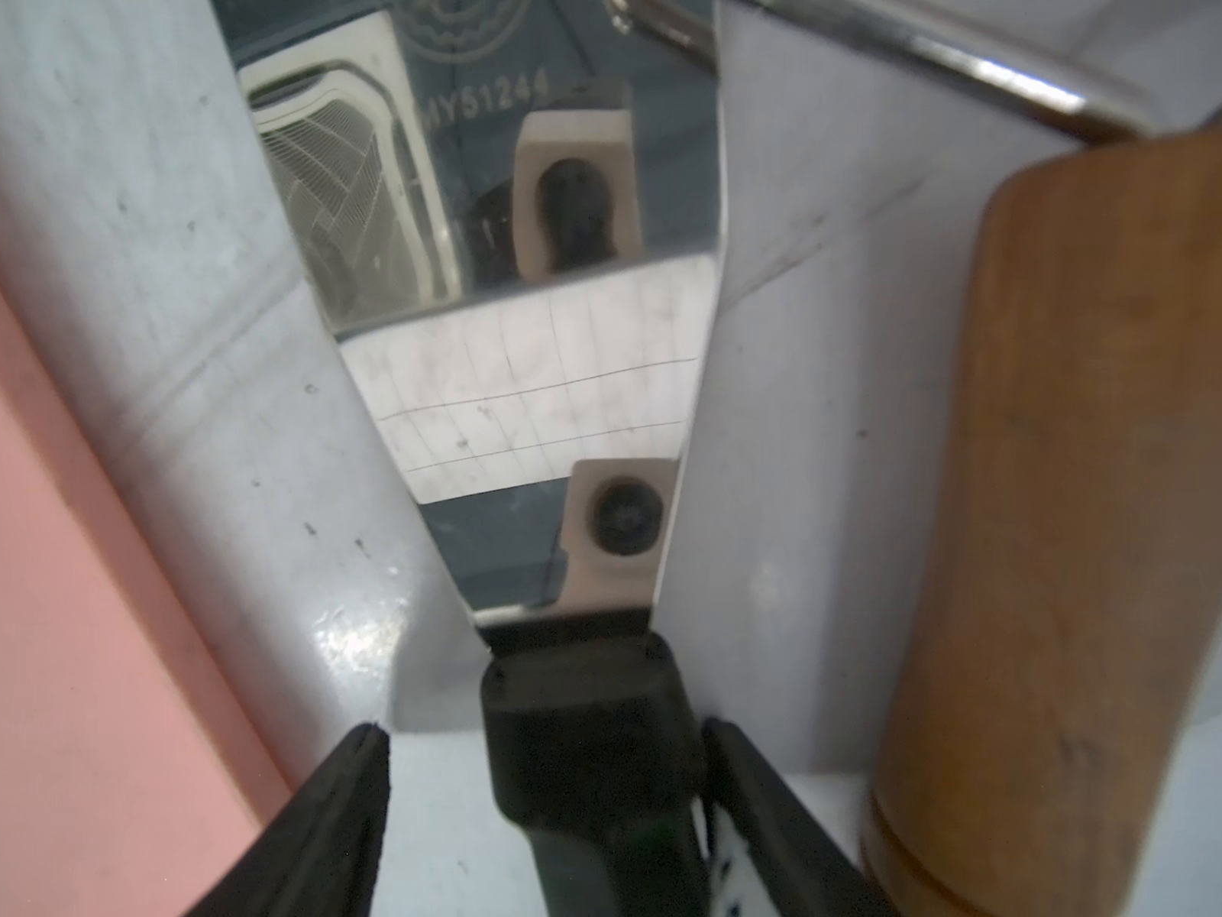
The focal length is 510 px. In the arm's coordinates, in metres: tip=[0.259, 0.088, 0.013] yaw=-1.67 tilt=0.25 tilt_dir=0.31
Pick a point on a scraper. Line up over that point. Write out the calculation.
Scraper: at (528, 380)
Where the gripper would land: (551, 754)
Error right in the picture ≈ -0.002 m
Error up in the picture ≈ 0.065 m
Picture right, in the arm's axes = (cos(yaw), sin(yaw)) = (cos(-1.67), sin(-1.67)) = (-0.099, -0.995)
Picture up, in the arm's axes = (-sin(yaw), cos(yaw)) = (0.995, -0.099)
Move = error right × picture right + error up × picture up = -0.002 × (-0.099, -0.995) + 0.065 × (0.995, -0.099) = (0.065, -0.004) m
Goal = tip + move = (0.259, 0.088) + (0.065, -0.004) = (0.324, 0.084) m
Distance to move = √(0.065² + (-0.004)²) = 0.065 m
Already lined up (within 0.02 m)? 0.065 ≥ 0.02, so no
